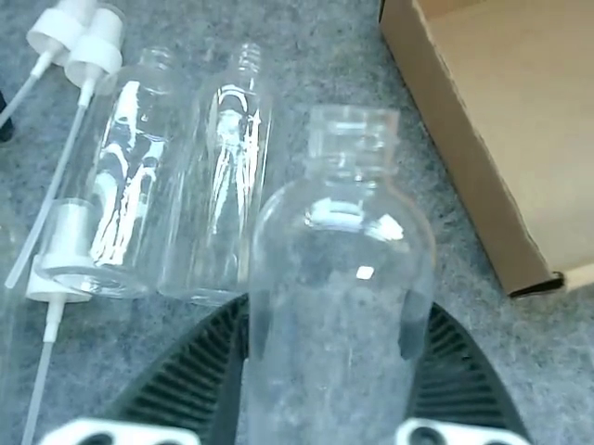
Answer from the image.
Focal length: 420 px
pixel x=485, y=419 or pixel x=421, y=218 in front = pixel x=485, y=419
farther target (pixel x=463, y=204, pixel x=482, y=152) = pixel x=463, y=204
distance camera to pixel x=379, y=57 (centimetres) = 21.1
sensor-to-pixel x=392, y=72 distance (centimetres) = 20.8
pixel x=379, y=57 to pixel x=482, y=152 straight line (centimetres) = 8.6
